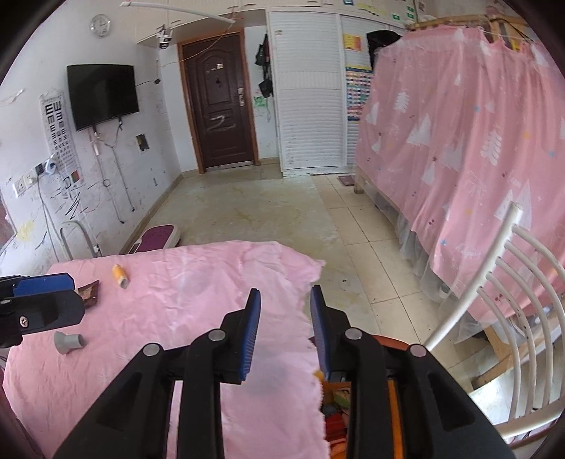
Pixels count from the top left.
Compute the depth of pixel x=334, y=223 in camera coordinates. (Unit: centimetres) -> ~165.4 cm.
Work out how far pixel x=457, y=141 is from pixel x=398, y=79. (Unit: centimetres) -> ~72.2 cm.
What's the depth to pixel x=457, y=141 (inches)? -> ~29.3 in.
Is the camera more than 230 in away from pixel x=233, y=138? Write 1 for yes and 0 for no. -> 0
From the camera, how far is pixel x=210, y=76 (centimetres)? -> ~212.0 cm.
